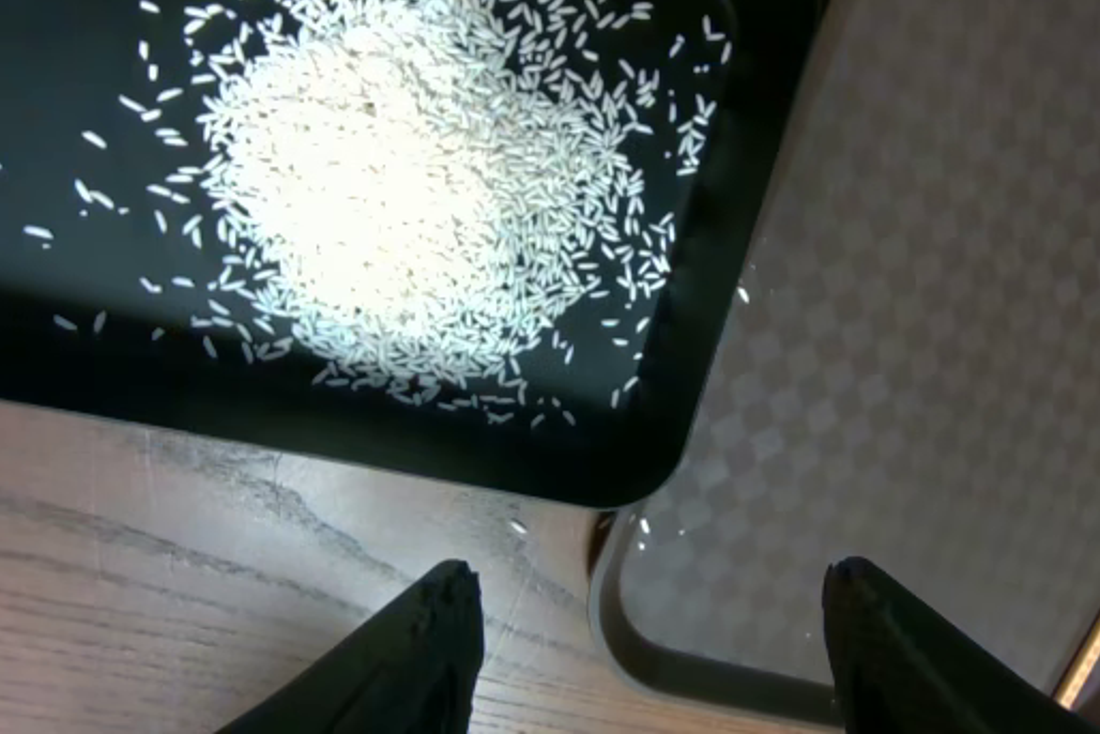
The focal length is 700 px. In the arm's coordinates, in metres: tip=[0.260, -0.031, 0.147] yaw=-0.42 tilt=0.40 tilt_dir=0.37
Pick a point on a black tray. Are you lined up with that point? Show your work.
Black tray: at (50, 63)
Spot straight below the gripper: (516, 371)
Error right in the picture ≈ -0.126 m
Error up in the picture ≈ 0.094 m
Picture right, in the arm's axes = (cos(yaw), sin(yaw)) = (cos(-0.42), sin(-0.42)) = (0.913, -0.408)
Picture up, in the arm's axes = (-sin(yaw), cos(yaw)) = (0.408, 0.913)
Move = error right * picture right + error up * picture up = -0.126 * (0.913, -0.408) + 0.094 * (0.408, 0.913) = (-0.077, 0.137) m
Goal = tip + move = (0.260, -0.031) + (-0.077, 0.137) = (0.183, 0.106) m
Distance to move = sqrt((-0.077)^2 + 0.137^2) = 0.157 m
Lined up (within 0.02 m)? 0.157 >= 0.02, so no
